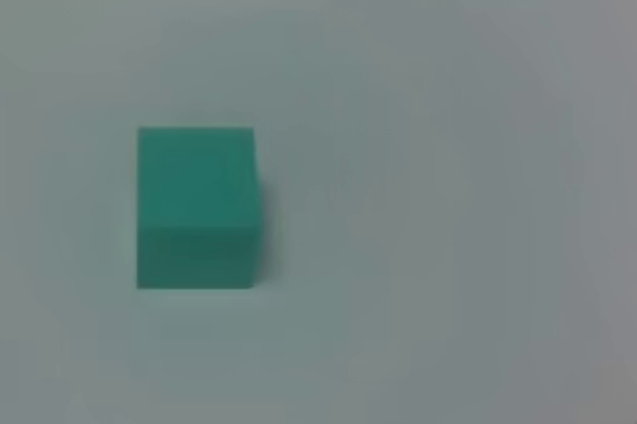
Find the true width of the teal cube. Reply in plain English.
The estimated width of the teal cube is 1.6 inches.
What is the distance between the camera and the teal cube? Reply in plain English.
The teal cube has a depth from the camera of 15.1 inches.
